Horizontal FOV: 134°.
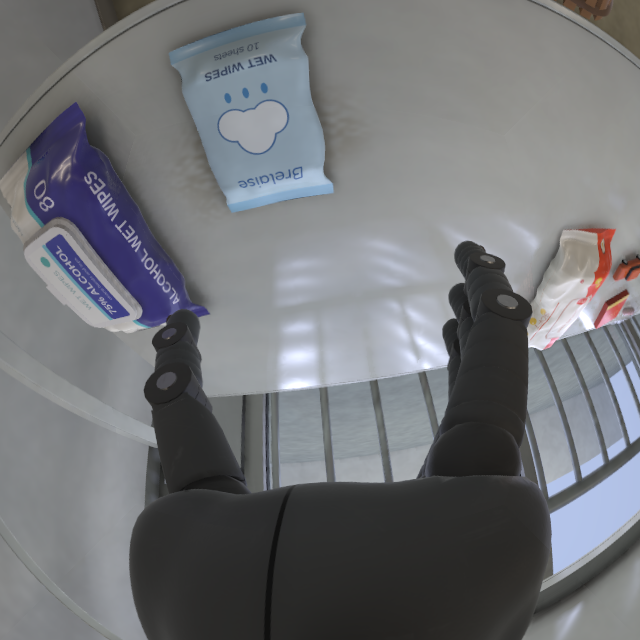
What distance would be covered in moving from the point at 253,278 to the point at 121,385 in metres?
0.427

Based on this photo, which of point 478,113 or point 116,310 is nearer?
point 478,113

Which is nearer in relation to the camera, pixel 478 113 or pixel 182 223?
pixel 478 113

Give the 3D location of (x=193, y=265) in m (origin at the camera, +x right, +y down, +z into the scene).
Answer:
(-0.095, -0.041, 0.188)

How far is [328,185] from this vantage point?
0.144 m

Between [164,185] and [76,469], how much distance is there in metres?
0.444

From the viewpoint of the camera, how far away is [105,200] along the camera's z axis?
10.5cm

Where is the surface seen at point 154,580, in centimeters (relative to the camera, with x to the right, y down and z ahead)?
(-2.6, 4.2, 2.3)

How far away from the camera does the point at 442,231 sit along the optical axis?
17.8 centimetres

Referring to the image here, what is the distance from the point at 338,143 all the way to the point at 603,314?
508 mm

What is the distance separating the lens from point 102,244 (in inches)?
4.68

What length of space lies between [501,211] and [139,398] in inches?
25.28

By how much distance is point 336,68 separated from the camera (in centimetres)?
9.1

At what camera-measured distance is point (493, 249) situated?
0.192m

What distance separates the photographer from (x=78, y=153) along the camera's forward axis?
0.081 m

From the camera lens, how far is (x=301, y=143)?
0.372 feet

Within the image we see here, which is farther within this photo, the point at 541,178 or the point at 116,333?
the point at 116,333

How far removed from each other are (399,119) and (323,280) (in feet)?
0.430

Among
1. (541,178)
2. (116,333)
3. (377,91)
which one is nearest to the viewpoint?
(377,91)

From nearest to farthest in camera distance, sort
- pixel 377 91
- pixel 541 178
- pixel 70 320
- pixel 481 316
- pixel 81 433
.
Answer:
pixel 481 316 → pixel 377 91 → pixel 541 178 → pixel 81 433 → pixel 70 320

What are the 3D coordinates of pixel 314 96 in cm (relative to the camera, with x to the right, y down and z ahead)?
(-0.3, -11.0, 10.3)

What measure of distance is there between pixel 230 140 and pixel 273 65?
4.2 centimetres

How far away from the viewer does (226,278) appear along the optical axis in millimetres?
202
